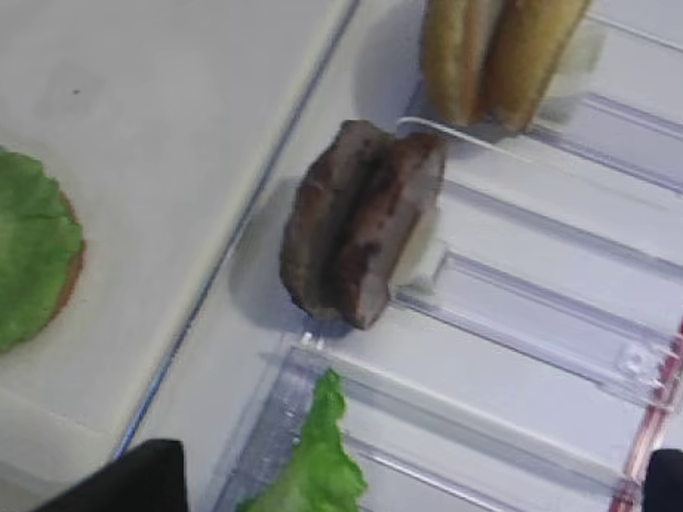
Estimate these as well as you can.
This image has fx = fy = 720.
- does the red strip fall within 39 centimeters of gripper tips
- yep
